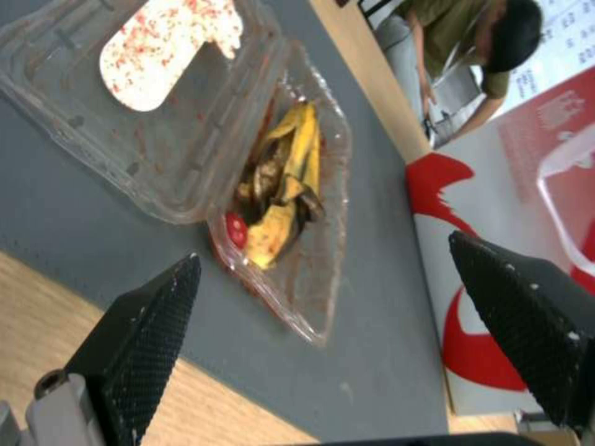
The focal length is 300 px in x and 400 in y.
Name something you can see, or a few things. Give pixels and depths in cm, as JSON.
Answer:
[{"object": "open disposable takeout box", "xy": [186, 142], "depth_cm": 19.0}]

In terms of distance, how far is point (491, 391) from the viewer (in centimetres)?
36.4

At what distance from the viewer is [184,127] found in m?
0.191

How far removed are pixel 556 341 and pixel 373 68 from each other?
554mm

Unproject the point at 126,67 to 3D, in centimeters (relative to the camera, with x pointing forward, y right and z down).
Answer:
(16.5, -9.4, -6.6)

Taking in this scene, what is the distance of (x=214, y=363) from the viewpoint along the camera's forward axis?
0.163m

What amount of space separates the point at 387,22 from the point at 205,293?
159.1 centimetres

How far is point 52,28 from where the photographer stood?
149 mm

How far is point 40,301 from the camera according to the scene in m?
0.117

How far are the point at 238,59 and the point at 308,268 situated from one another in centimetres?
13.8

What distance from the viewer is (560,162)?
1.141 feet

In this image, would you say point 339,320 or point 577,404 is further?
point 339,320

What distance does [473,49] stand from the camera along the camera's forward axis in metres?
1.439

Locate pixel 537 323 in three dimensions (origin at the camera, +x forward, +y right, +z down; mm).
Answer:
(78, 63, 19)

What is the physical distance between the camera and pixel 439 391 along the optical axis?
37.2 centimetres

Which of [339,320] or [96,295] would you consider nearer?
[96,295]

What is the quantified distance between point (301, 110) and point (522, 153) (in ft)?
1.020

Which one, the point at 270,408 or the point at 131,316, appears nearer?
the point at 131,316
